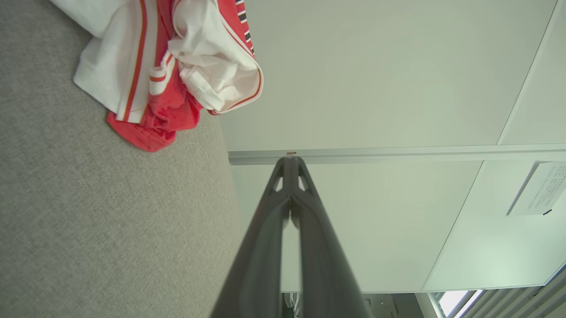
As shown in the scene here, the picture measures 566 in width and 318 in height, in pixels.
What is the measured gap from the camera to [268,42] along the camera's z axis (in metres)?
0.596

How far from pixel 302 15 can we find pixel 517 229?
123.4 cm

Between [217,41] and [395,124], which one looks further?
[395,124]

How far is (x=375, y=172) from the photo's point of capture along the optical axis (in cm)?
77.3

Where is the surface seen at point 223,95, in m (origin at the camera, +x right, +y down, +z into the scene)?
(-0.053, -0.051, 0.194)

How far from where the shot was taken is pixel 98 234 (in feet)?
0.476

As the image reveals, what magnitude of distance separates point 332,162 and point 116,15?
0.702m

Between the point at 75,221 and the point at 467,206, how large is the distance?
1.120 m

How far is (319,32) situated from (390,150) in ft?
1.442

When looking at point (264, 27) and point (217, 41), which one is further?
point (264, 27)

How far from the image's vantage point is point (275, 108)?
2.263 feet

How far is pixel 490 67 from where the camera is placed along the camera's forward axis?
57.5cm

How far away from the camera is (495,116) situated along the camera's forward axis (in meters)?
0.644

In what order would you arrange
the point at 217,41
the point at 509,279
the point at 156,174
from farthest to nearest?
the point at 509,279
the point at 156,174
the point at 217,41

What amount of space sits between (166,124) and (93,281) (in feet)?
0.403

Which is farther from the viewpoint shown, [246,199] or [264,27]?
[246,199]

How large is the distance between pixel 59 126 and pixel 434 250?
4.137ft

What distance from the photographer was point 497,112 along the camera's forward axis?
638 millimetres

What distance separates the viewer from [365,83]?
2.066 ft

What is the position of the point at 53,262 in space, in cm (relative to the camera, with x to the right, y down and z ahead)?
(-13.3, 6.4, 11.6)

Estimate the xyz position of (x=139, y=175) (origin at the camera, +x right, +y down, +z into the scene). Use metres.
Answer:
(-0.126, 0.020, 0.186)

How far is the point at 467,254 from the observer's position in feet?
3.157

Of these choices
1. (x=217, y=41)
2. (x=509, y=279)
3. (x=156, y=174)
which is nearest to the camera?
(x=217, y=41)
